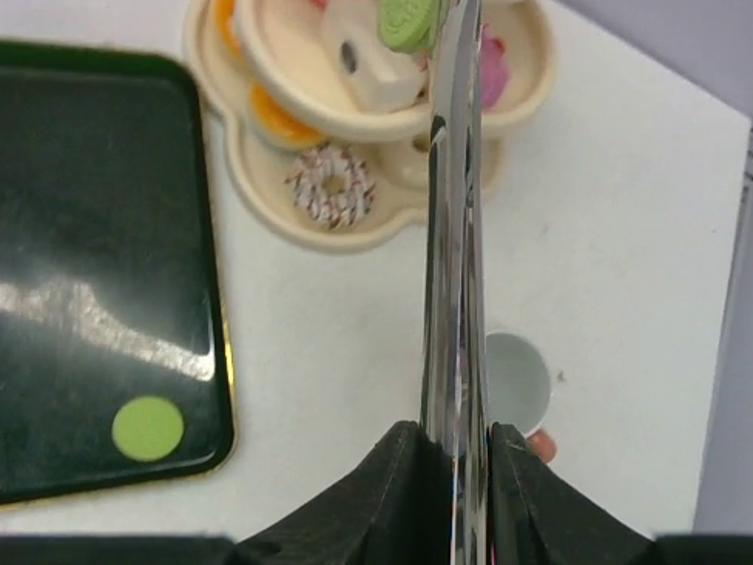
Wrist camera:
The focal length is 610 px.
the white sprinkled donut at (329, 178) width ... 2.6 inches
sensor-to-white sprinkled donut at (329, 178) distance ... 18.7 inches
